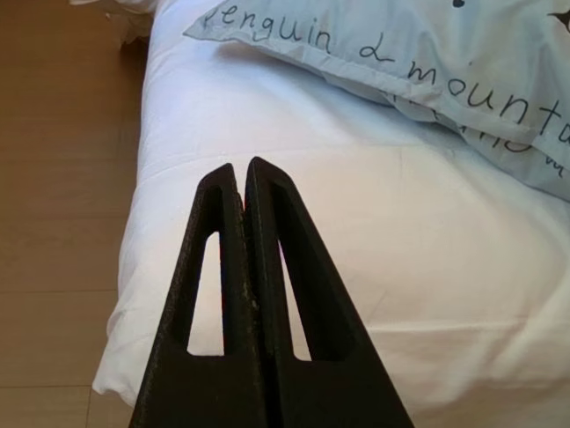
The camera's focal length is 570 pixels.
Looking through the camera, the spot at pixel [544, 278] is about 0.405 m away.
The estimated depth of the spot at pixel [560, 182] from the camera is 0.417 m.
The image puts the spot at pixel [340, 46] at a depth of 0.472 m.
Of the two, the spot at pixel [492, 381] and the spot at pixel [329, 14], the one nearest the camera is the spot at pixel [492, 381].
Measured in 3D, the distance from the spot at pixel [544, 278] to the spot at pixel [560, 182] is 0.067 m.
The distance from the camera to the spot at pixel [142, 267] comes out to 0.408 m.
